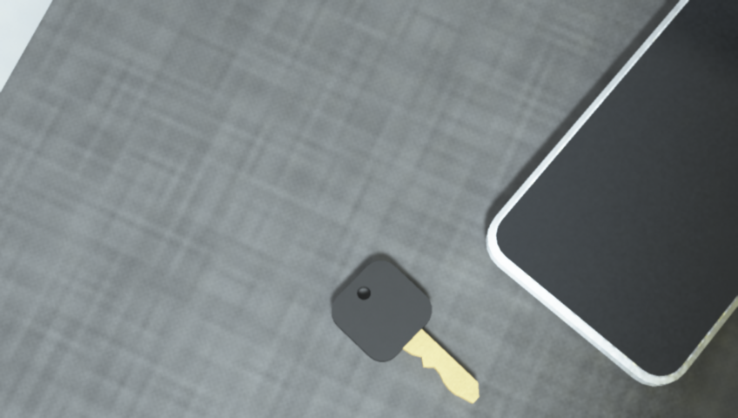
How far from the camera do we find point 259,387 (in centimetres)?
35.7

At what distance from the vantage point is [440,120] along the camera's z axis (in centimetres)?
37.7

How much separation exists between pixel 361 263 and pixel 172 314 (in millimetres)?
56

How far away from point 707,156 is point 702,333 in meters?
0.052

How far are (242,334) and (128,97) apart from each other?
80mm

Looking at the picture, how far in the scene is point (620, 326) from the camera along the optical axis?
1.163 feet

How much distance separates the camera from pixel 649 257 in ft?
1.179

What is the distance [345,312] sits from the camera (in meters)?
0.358

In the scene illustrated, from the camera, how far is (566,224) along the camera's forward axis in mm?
361

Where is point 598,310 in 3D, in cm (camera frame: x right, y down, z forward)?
(6.5, 2.9, 35.5)

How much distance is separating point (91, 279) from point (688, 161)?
177 millimetres

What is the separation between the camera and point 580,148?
36.7cm

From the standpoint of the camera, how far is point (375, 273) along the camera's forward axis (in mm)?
361

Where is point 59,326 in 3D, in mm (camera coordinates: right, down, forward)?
(-88, 34, 360)

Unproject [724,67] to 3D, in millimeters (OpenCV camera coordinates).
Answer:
(106, -42, 374)

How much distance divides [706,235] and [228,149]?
0.141m

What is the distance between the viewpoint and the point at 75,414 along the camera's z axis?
0.354m

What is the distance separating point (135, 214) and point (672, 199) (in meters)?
0.156
